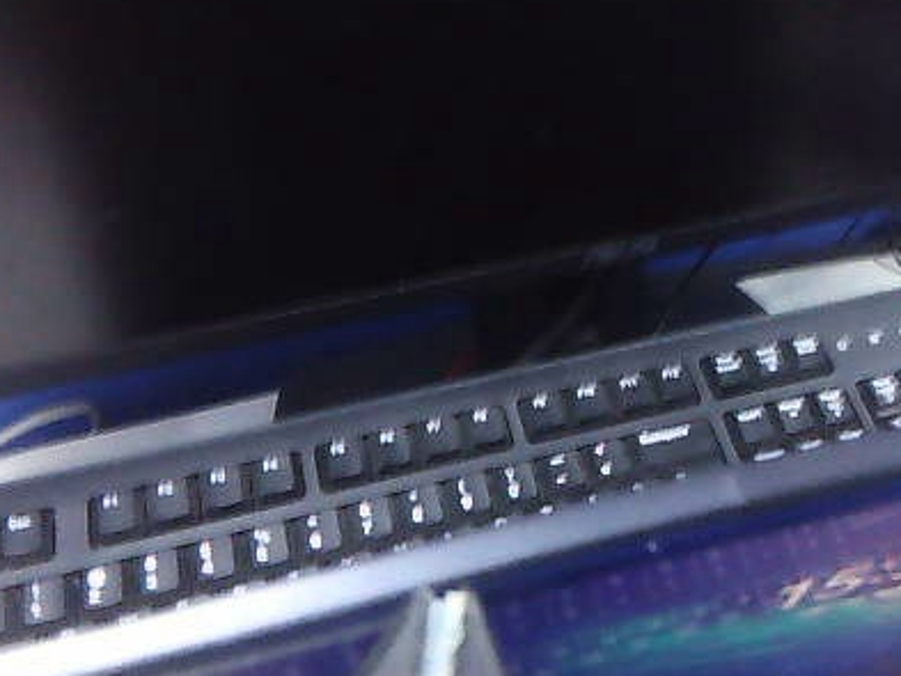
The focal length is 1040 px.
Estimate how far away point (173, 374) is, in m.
0.501
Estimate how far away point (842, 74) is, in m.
0.372
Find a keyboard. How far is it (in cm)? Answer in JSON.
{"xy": [762, 409], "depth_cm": 43.1}
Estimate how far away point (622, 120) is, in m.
0.350
